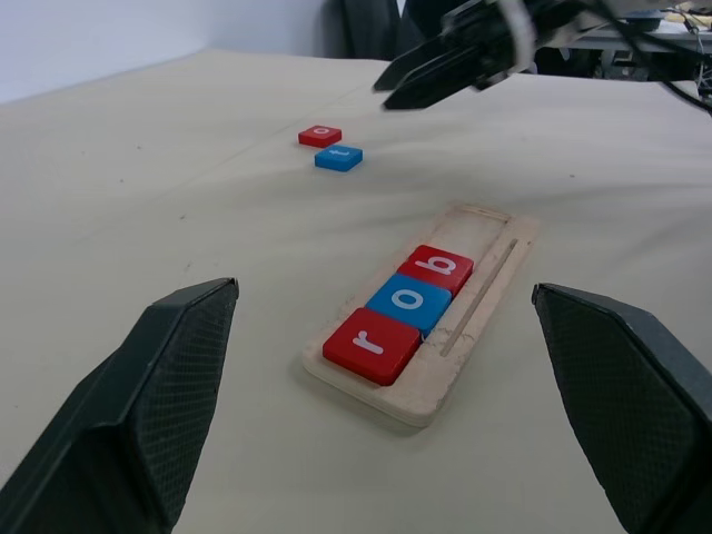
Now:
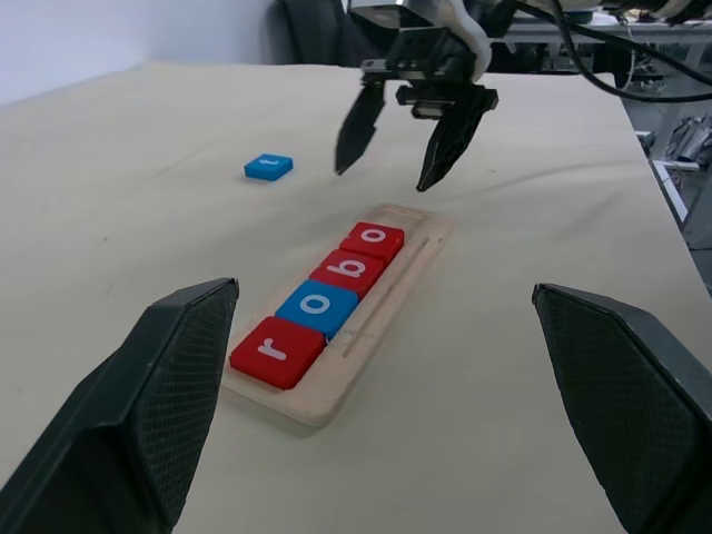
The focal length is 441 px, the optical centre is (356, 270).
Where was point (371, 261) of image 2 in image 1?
[460, 260]
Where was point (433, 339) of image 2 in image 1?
[523, 345]
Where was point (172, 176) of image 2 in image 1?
[241, 162]
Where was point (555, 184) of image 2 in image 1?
[640, 192]
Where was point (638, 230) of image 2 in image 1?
out of view
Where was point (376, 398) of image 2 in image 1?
[468, 402]
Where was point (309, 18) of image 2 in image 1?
[366, 15]
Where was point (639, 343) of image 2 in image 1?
on the gripper
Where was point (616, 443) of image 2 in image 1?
on the gripper
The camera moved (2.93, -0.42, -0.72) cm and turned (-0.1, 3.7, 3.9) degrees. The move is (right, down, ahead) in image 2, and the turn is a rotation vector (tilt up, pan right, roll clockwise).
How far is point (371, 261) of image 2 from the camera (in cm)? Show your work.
Match in image 1: (460, 260)
Lens distortion: small
Without the rotation = (460, 260) rotated by (0.1, -3.7, -3.9) degrees = (429, 253)
Shift in x = 429 - 371 = 58 px
Pixels from centre = 429 - 356 = 73 px
Depth = (focal length * move right - pixels from centre * move ahead) / shift = (441 * 2.93 - 73 * (-0.72)) / 58 = (1292.13 - (-52.56)) / 58 = 1344.69 / 58 = 23.2 cm
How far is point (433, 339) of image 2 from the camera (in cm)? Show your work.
Match in image 1: (523, 345)
Lens distortion: small
Without the rotation = (523, 345) rotated by (0.1, -3.7, -3.9) degrees = (496, 332)
Shift in x = 496 - 433 = 63 px
Pixels from centre = 496 - 356 = 140 px
Depth = (focal length * move right - pixels from centre * move ahead) / shift = (441 * 2.93 - 140 * (-0.72)) / 63 = (1292.13 - (-100.8)) / 63 = 1392.93 / 63 = 22.1 cm
